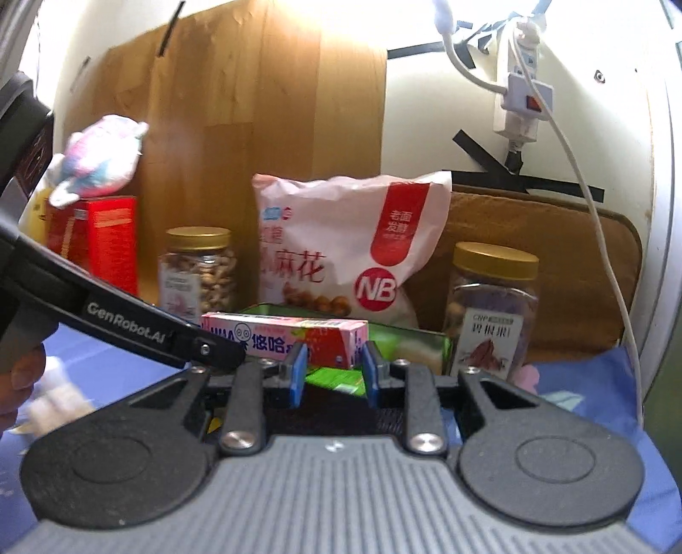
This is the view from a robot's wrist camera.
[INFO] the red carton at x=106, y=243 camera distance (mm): 403
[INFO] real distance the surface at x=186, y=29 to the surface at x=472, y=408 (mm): 630
